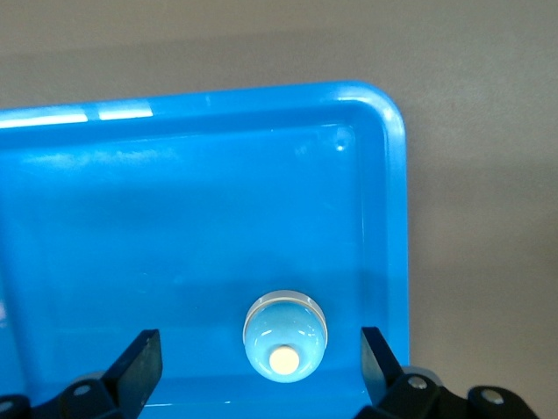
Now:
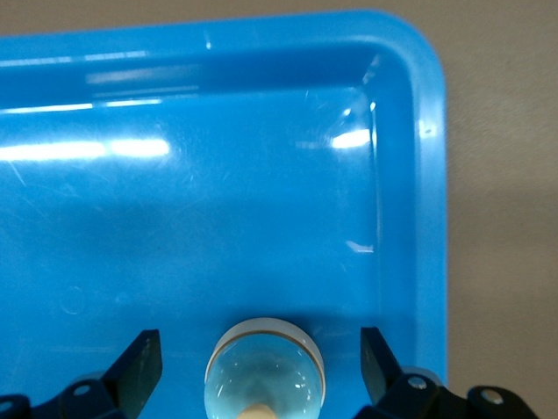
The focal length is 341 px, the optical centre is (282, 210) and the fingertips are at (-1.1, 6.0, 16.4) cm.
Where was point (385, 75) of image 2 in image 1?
[362, 118]
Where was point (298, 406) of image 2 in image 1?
[310, 349]
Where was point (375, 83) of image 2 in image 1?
[356, 123]
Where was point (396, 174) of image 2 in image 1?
[373, 180]
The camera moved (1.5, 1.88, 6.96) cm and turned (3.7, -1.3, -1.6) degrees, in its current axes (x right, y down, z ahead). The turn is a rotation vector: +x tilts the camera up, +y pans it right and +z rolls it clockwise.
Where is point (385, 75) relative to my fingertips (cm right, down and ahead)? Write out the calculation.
Match in image 1: (362, 118)
Lens distortion: small
Without the rotation = (362, 118) rotated by (-3.7, 1.3, 1.6) degrees = (371, 143)
Shift in y = 143 - 75 = 68 px
Pixels from centre = 143 - 210 = -67 px
Depth = (focal length * move down - pixels from centre * move ahead) / shift = (341 * 1.88 - (-67) * 6.96) / 68 = (641.08 - (-466.32)) / 68 = 1107.4 / 68 = 16.3 cm
Right of the camera = (x - centre x) * depth / focal length = (385 - 282) * 16.3 / 341 = 4.9 cm
Down from the camera = (y - centre y) * depth / focal length = (75 - 210) * 16.3 / 341 = -6.5 cm
From the fingertips = (right, down, depth) - fingertips = (4.9, -6.5, 16.3) - (-1.1, 6.0, 16.4) = (6.0, -12.5, -0.1) cm
Between the fingers? no
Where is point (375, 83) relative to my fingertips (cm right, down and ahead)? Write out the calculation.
Match in image 1: (356, 123)
Lens distortion: small
Without the rotation = (356, 123) rotated by (-3.7, 1.3, 1.6) degrees = (365, 148)
Shift in y = 148 - 83 = 65 px
Pixels from centre = 148 - 210 = -62 px
Depth = (focal length * move down - pixels from centre * move ahead) / shift = (341 * 1.88 - (-62) * 6.96) / 65 = (641.08 - (-431.52)) / 65 = 1072.6 / 65 = 16.5 cm
Right of the camera = (x - centre x) * depth / focal length = (375 - 282) * 16.5 / 341 = 4.5 cm
Down from the camera = (y - centre y) * depth / focal length = (83 - 210) * 16.5 / 341 = -6.1 cm
From the fingertips = (right, down, depth) - fingertips = (4.5, -6.1, 16.5) - (-1.1, 6.0, 16.4) = (5.6, -12.1, 0.1) cm
Between the fingers? no
